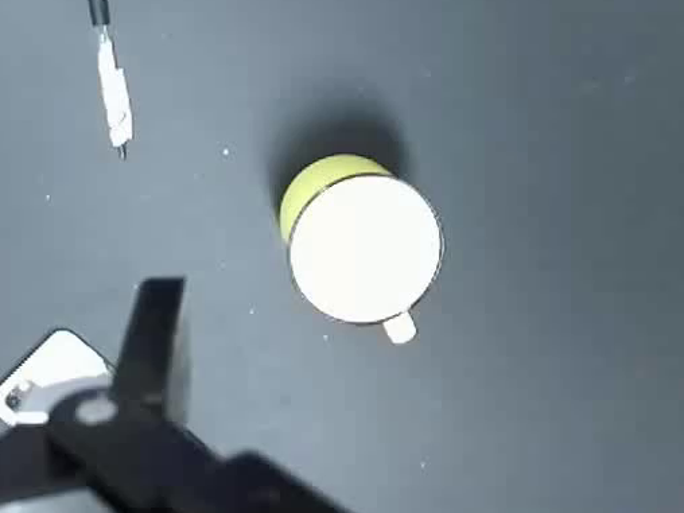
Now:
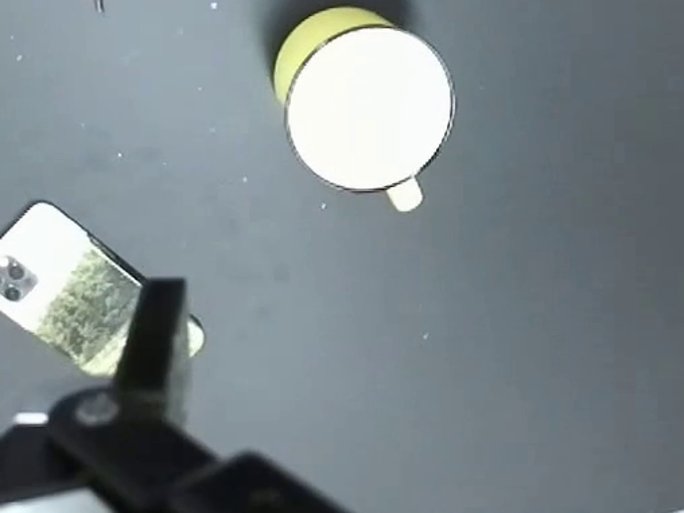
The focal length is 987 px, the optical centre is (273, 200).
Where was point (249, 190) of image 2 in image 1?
[256, 322]
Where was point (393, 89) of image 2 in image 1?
[388, 229]
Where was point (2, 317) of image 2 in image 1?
hidden
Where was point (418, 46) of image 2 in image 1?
[410, 192]
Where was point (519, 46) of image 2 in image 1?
[506, 191]
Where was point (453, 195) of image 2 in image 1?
[442, 332]
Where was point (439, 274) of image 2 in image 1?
[436, 404]
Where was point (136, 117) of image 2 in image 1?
[152, 253]
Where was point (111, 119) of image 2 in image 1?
[128, 254]
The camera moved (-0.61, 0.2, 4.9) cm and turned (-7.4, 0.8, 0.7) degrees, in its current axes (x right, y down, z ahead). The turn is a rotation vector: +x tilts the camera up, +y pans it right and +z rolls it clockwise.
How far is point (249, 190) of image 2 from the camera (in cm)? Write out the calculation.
In image 1: (256, 322)
Lens distortion: small
Without the rotation = (256, 322) rotated by (7.4, -0.8, -0.7) degrees = (243, 194)
Disparity in x = 243 − 249 = -6 px, too small to triangulate
Depth ≈ 64.9 cm
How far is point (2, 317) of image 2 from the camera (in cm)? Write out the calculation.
In image 1: hidden, so can't triangulate
Depth ≈ 65.9 cm
